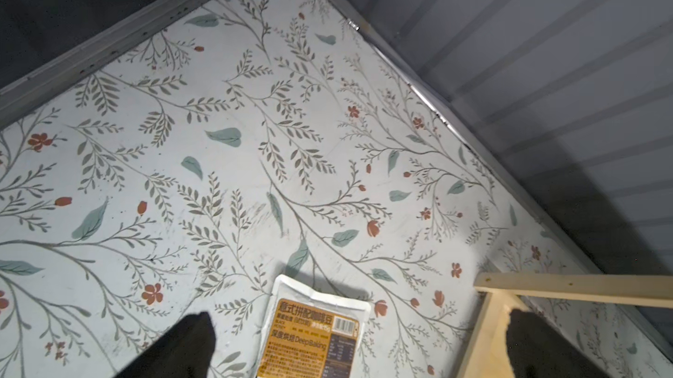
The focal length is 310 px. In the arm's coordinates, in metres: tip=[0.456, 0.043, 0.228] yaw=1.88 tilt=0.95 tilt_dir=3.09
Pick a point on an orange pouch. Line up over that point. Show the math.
Orange pouch: at (311, 360)
Where the gripper would land: (247, 304)
Gap right in the image ≈ 0.054 m
Gap up in the image ≈ -0.041 m
Image right, in the arm's axes = (cos(yaw), sin(yaw)) = (cos(1.88), sin(1.88)) = (-0.304, 0.953)
Image up, in the arm's axes = (-sin(yaw), cos(yaw)) = (-0.953, -0.304)
Move = gap right × image right + gap up × image up = 0.054 × (-0.304, 0.953) + (-0.041) × (-0.953, -0.304) = (0.023, 0.064) m
Target = tip + move = (0.456, 0.043) + (0.023, 0.064) = (0.479, 0.107) m
Distance to move = √(0.023² + 0.064²) = 0.068 m
Lined up to begin with (within 0.02 m)? 0.068 ≥ 0.02, so no
